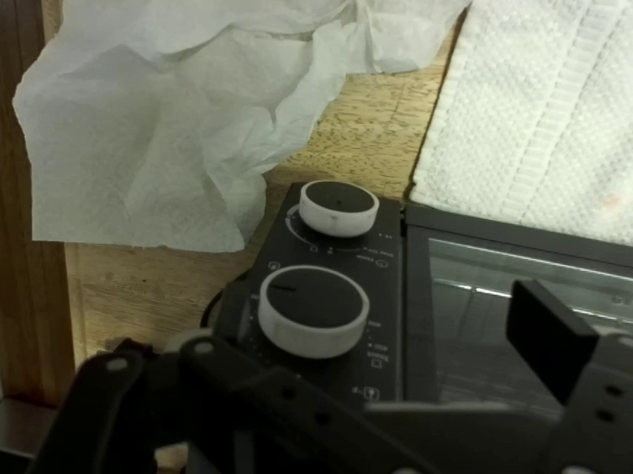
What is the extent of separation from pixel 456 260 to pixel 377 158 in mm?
93

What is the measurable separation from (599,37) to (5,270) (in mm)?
1796

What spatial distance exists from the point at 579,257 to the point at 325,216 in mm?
149

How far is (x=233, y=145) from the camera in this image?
26.9cm

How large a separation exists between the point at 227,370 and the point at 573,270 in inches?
9.25

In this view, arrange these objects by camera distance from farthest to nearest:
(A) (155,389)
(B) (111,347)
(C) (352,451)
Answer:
1. (B) (111,347)
2. (A) (155,389)
3. (C) (352,451)

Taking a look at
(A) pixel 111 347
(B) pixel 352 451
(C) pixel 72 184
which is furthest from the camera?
(A) pixel 111 347

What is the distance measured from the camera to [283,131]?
0.267 m

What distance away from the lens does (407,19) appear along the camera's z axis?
28.6 cm

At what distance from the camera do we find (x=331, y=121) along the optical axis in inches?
12.57

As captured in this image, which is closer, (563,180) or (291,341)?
(291,341)

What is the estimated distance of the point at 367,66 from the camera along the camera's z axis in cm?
29.9

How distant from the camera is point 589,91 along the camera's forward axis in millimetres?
290

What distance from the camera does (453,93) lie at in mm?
300

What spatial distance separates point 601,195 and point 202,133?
0.246 metres

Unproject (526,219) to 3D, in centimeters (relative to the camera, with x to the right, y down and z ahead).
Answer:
(13.7, -1.1, 32.5)

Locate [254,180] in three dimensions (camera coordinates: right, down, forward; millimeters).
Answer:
(-41, -37, 313)

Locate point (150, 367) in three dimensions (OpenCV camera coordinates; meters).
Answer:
(-0.039, 0.031, 0.112)

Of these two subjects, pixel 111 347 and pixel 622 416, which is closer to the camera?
pixel 622 416

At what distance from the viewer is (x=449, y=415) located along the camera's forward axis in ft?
0.316

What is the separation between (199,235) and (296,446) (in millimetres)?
278

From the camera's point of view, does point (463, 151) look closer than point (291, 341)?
No

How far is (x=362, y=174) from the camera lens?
33.0 centimetres
